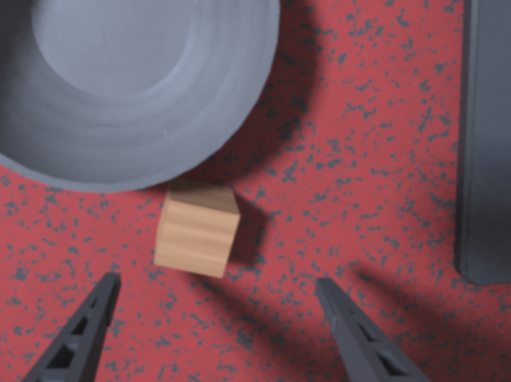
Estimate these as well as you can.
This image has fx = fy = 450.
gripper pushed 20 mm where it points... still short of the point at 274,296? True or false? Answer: true
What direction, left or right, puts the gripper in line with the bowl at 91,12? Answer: Left!
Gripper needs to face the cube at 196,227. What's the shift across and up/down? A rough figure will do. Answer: Approximately 7 mm left and 13 mm up.
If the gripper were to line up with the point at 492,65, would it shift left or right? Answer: Right for the point at 492,65.
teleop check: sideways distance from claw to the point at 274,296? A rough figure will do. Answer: Looks like 28 mm right.
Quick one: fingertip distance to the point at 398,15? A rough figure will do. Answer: About 122 mm straight-line.
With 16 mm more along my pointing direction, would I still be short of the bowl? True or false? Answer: true
